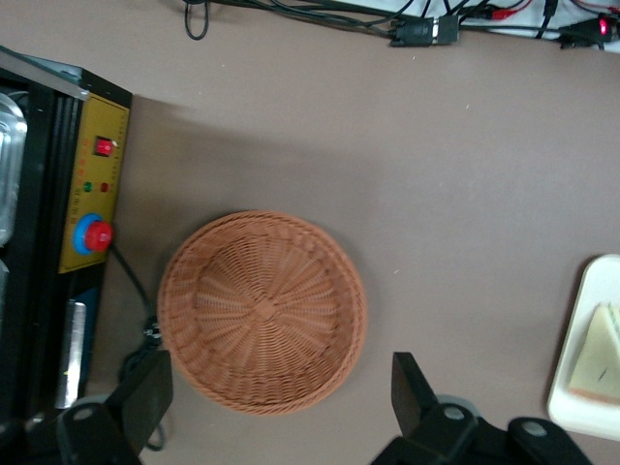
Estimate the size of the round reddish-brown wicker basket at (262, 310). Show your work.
Real size ≈ 29.2 cm
Edge pixels: (158, 312), (365, 312)
Size in the image = 365 - 158 = 207 px
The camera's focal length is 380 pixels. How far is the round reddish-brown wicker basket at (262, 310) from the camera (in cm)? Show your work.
Depth = focal length · real size / size in the image = 380 · 29.2 / 207 = 53.6 cm
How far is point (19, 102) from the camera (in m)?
0.463
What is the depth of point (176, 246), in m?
0.578
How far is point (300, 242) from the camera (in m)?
0.537
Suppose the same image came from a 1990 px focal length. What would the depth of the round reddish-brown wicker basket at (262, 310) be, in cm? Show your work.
Depth = focal length · real size / size in the image = 1990 · 29.2 / 207 = 280.7 cm
